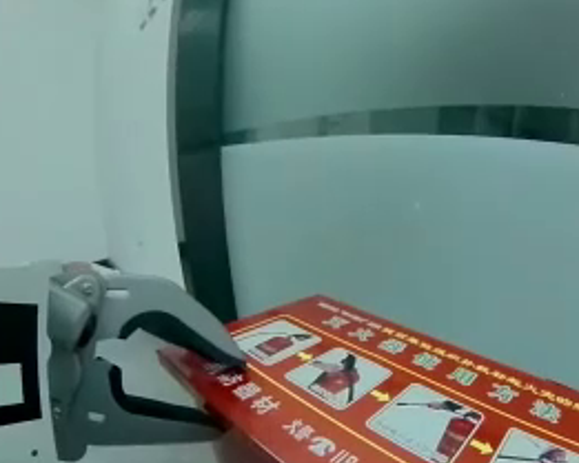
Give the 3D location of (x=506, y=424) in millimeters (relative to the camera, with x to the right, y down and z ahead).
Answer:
(119, 110, 142)

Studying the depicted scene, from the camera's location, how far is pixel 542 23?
286 millimetres

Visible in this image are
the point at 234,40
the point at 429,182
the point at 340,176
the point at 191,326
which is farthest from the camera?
the point at 234,40

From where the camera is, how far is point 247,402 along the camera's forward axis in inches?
8.51

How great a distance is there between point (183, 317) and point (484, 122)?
366 millimetres

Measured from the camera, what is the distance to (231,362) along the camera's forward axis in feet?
0.828

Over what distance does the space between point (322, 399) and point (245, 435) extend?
0.055 meters

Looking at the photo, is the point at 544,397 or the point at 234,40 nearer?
the point at 544,397

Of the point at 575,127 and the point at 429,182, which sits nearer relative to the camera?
the point at 575,127

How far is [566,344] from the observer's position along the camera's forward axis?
0.898 feet

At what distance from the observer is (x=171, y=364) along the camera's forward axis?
0.271 metres

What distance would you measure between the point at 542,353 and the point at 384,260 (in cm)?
27.0

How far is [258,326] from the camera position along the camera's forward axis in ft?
1.026

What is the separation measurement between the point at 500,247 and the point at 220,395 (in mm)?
334

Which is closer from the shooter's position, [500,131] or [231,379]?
[231,379]

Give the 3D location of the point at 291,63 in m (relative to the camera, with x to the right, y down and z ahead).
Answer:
(-0.011, -0.312, 0.648)

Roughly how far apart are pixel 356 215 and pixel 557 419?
435 millimetres

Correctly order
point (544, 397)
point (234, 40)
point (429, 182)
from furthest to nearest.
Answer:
point (234, 40), point (429, 182), point (544, 397)

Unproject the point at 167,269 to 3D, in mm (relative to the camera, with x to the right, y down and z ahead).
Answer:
(-384, 106, 1118)

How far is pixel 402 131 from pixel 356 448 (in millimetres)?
409

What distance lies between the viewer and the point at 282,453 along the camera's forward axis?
168 millimetres

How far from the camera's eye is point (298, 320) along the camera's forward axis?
318mm

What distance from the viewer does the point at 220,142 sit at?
0.919 metres
